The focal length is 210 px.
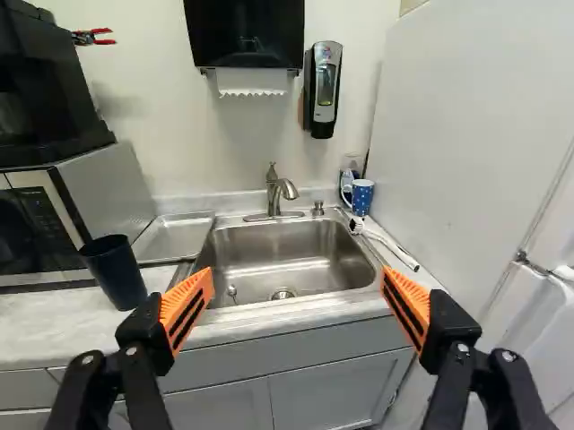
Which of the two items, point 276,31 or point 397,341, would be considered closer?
point 276,31

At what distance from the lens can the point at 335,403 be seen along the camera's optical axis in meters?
0.646

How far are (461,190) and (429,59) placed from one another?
13.24 inches

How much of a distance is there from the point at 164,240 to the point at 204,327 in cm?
40.8

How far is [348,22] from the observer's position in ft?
2.140

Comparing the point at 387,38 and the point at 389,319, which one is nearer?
the point at 389,319

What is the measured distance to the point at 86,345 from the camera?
40.5cm

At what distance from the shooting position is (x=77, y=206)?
17.79 inches

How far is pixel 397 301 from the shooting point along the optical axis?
0.148 m

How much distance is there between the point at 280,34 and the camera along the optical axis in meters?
0.499

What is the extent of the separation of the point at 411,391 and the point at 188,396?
0.637m

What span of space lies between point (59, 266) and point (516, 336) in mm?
986

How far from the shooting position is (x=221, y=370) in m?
0.478

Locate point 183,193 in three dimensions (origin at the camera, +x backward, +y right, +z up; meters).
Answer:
(-0.848, -0.451, 0.128)

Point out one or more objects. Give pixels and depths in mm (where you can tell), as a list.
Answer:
- faucet [280,189]
- blue patterned mug [360,196]: 799 mm
- dark blue cup [117,271]: 423 mm
- sink [287,261]: 870 mm
- soap dispenser [323,89]: 672 mm
- towel dispenser [244,33]: 485 mm

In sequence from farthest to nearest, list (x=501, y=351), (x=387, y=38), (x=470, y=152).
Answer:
(x=387, y=38)
(x=470, y=152)
(x=501, y=351)

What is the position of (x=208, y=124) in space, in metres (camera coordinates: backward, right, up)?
(-0.752, -0.311, 0.358)

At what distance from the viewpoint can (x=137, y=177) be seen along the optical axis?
2.337 feet
